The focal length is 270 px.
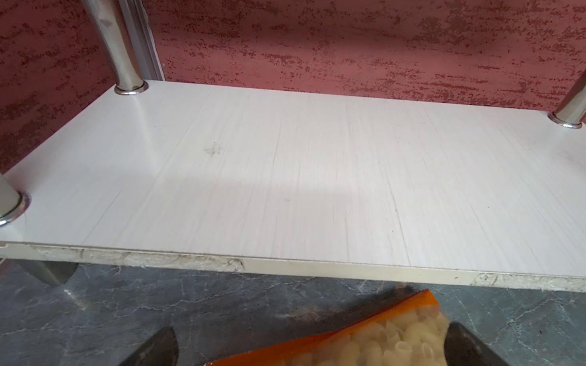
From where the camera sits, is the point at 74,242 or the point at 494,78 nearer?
the point at 74,242

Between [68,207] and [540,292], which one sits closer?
[68,207]

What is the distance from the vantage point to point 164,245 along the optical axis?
0.158 meters

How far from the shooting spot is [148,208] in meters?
0.177

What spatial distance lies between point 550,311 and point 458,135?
5.91 inches

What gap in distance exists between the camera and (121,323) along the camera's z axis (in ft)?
0.625

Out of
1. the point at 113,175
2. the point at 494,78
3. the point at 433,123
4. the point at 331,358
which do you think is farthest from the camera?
the point at 494,78

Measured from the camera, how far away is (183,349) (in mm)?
178

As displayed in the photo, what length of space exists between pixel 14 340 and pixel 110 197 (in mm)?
105

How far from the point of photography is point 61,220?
16.9 cm

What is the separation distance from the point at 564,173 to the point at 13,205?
1.296 ft

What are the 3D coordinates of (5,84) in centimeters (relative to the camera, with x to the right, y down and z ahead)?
(-26.4, -8.5, 26.8)

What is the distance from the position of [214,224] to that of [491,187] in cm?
20.3

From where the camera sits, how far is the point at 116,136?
0.230 metres

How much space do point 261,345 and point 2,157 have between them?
0.963 feet

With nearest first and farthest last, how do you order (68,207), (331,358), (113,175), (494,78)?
(331,358) → (68,207) → (113,175) → (494,78)

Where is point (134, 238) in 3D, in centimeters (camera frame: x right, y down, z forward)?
(-9.0, 3.0, 16.1)

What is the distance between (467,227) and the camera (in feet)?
0.551

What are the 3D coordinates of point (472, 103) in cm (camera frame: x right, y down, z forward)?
(28.6, -11.9, 40.8)

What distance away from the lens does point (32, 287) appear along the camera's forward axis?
20.8 cm

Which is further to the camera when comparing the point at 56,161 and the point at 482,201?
the point at 56,161

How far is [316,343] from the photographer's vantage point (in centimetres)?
16.0

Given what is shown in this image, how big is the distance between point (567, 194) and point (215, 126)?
0.288 metres
